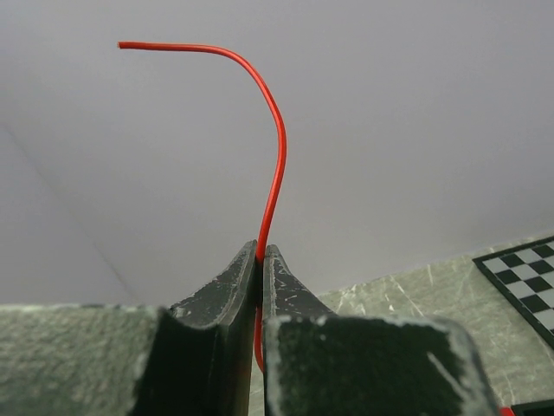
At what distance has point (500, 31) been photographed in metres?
0.54

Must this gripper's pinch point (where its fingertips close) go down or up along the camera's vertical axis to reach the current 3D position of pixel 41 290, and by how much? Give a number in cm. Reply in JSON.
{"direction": "down", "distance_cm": 10.6}

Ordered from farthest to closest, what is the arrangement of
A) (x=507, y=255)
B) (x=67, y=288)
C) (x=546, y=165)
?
(x=507, y=255) → (x=546, y=165) → (x=67, y=288)

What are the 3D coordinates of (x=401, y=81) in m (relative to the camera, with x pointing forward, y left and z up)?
(0.563, -0.209, 0.216)

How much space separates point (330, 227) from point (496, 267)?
14.38 inches

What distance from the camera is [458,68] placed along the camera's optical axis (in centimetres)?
56.0

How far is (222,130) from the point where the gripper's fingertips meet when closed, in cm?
46.6

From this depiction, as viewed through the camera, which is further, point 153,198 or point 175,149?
point 153,198

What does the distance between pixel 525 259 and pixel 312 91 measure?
0.58m

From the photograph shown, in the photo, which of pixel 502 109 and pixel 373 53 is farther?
pixel 502 109

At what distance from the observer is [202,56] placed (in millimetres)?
516

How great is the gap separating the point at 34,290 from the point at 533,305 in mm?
856

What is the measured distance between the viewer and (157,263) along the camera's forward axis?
722mm

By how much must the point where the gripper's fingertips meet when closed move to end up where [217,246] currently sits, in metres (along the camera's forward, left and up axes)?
(0.564, 0.116, -0.059)

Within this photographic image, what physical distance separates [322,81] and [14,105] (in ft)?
1.60

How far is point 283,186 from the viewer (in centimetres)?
65.0

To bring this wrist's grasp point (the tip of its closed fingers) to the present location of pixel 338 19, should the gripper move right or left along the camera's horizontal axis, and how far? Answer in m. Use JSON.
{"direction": "right", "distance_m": 0.099}

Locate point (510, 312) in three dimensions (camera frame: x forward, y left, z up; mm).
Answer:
(648, -454, -198)

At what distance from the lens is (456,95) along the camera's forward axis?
1.920 feet

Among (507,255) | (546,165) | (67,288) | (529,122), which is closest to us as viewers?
(67,288)

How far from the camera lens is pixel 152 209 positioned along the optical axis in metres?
0.65

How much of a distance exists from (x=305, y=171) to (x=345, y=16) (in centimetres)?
25.9

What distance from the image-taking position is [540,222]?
2.502 ft

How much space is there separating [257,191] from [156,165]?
0.621ft

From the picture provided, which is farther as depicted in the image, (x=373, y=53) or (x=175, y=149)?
(x=175, y=149)

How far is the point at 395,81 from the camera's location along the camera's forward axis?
1.846 ft

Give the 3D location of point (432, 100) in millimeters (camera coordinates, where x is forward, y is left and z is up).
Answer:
(586, -273, 190)
